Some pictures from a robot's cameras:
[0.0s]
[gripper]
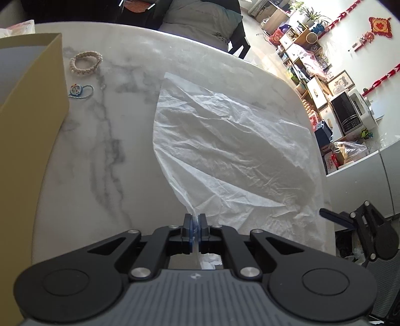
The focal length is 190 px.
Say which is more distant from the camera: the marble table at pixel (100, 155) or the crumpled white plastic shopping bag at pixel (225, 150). It's the crumpled white plastic shopping bag.
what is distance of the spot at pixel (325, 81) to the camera 213.0 cm or so.
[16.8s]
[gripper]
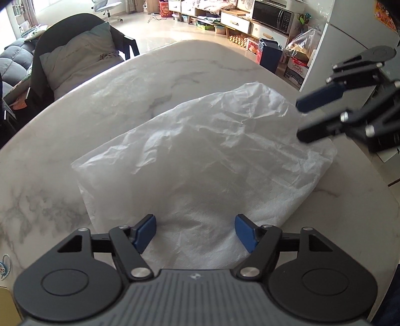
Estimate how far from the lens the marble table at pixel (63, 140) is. It's 21.5 cm away.
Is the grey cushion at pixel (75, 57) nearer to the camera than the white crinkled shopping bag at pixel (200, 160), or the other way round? The white crinkled shopping bag is nearer.
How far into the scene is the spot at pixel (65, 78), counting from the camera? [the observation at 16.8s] It's 66.5 cm away.
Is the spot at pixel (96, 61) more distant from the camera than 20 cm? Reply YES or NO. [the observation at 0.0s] YES
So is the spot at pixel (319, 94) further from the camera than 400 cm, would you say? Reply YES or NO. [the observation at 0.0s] NO
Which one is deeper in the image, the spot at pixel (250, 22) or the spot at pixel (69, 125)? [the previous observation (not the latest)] The spot at pixel (250, 22) is further.
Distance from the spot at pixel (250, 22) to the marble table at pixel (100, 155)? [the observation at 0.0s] Looks like 487.2 cm.
